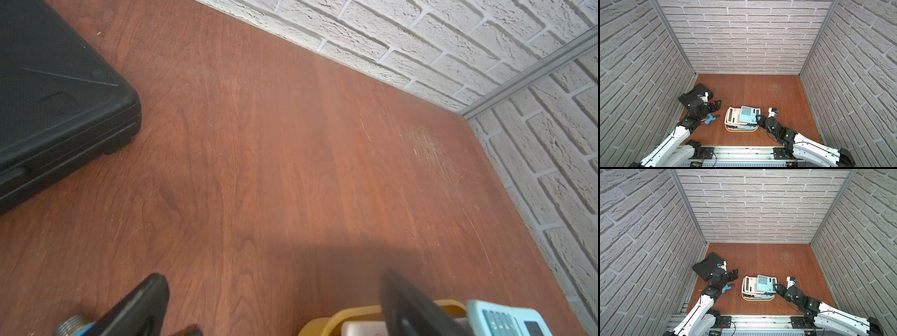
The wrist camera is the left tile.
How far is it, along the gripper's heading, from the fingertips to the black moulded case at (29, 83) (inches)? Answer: Approx. 5in.
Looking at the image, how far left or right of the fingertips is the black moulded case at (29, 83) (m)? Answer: Left by 0.20m.
